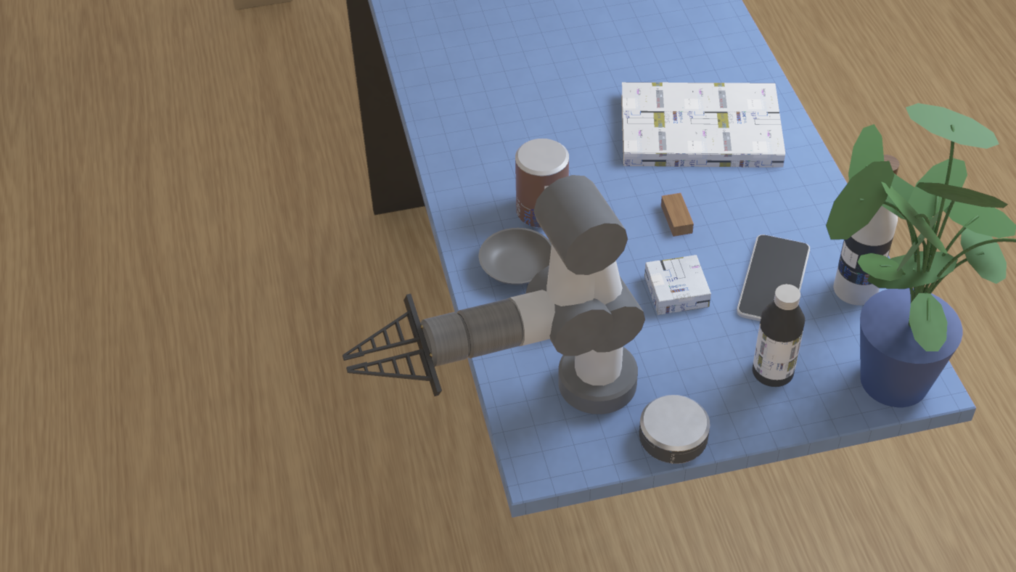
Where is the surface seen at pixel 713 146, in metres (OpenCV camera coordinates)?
(0.301, -0.204, 2.053)

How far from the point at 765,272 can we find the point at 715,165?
224mm

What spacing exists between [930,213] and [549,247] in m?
0.53

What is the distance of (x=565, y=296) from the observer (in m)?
1.60

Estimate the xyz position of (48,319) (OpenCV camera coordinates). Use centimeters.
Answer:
(-99.7, 7.2, 305.1)

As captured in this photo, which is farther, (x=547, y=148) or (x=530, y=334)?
(x=547, y=148)

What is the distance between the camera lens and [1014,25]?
3666 millimetres

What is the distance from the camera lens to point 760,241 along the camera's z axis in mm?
1947

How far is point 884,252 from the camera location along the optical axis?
5.930 ft

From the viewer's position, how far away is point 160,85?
3572 millimetres

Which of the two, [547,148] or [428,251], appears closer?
[547,148]

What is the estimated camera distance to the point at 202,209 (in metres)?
3.27

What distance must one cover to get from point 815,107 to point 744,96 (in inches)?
55.48

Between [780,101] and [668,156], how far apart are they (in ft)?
0.76

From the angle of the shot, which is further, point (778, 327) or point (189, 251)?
point (189, 251)

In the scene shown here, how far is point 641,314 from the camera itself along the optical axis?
1.66 m

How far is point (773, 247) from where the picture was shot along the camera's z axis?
193.8cm
